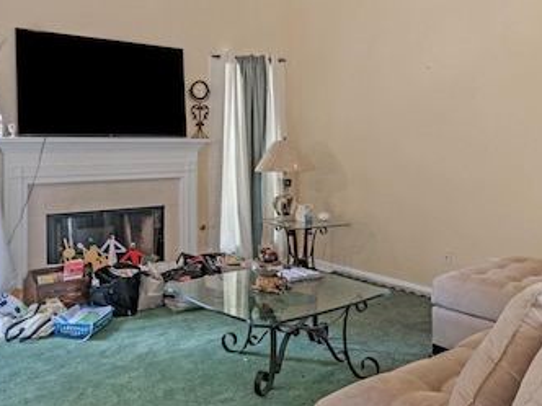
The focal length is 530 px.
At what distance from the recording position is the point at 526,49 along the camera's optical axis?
3.67m

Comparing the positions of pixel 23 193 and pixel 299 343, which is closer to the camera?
pixel 299 343

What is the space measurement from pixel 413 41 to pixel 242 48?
1765 mm

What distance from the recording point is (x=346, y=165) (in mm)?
5148

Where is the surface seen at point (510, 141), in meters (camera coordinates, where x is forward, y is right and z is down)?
(3.83, 1.79, -0.47)

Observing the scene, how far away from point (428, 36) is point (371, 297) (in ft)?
8.11

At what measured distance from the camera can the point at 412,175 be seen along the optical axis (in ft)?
14.9

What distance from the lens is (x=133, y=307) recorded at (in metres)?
4.12

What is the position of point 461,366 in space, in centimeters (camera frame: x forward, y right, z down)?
(198, 70, 59)

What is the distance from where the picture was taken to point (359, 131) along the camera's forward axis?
4963mm

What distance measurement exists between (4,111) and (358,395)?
3563mm

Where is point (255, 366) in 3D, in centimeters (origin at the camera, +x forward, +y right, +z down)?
(312, -8, 92)

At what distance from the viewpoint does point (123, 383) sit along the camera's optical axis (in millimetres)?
2946

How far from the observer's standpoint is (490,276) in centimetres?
306

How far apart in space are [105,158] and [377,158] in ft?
7.95

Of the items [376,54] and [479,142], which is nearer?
[479,142]

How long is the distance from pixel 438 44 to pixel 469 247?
5.47 ft

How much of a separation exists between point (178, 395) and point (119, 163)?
2394 mm

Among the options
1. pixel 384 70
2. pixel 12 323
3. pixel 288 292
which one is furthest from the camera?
pixel 384 70

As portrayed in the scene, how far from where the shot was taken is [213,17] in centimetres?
504

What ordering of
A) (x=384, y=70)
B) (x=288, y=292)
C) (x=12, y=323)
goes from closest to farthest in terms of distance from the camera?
(x=288, y=292), (x=12, y=323), (x=384, y=70)

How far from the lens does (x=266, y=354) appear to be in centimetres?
329
